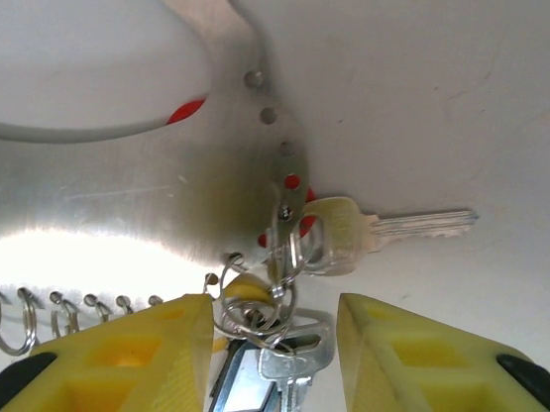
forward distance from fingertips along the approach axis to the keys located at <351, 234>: 2.4 cm
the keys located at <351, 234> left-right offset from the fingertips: right: 2.2 cm
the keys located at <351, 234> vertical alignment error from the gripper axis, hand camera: up: 0.6 cm
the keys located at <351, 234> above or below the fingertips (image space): above
